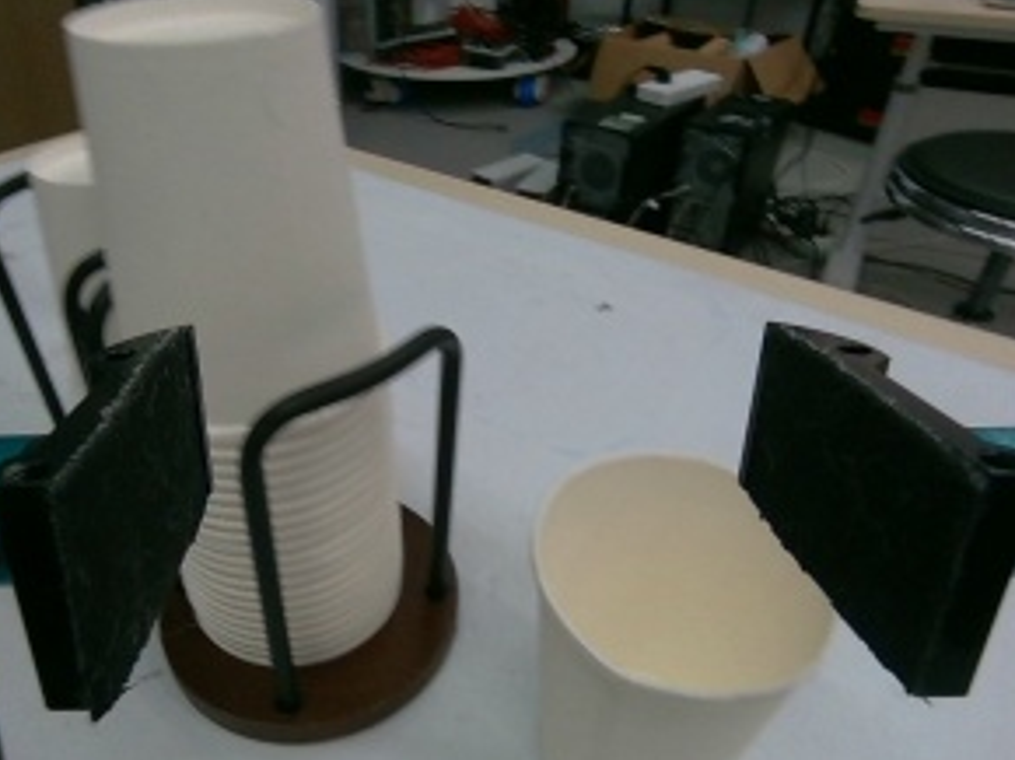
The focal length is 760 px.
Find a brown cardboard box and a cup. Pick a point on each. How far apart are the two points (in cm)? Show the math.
Brown cardboard box: pixel (775, 71), depth ≈ 246.6 cm
Cup: pixel (687, 618), depth ≈ 22.8 cm
Offset across the image ≈ 160.1 cm
Depth offset = 246.6 - 22.8 = 223.8 cm
Straight-line distance = √(offset across the image² + depth offset²) = √(160.1² + 223.8²) = 275.2 cm
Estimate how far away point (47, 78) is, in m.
1.94
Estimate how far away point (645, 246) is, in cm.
52.7
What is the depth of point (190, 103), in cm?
14.9
